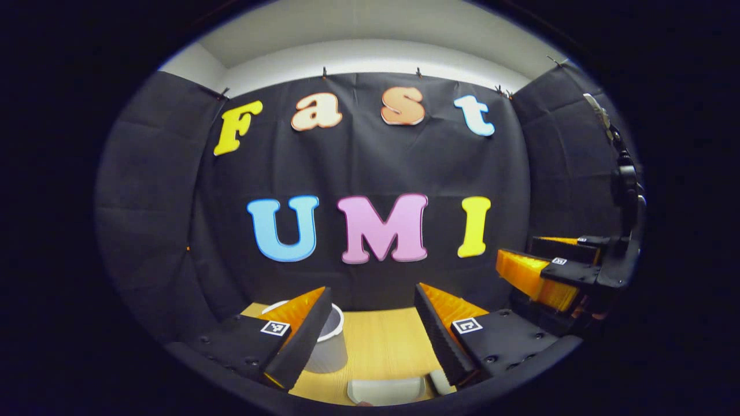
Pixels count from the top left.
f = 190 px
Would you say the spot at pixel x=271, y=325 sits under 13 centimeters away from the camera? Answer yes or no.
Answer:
Yes
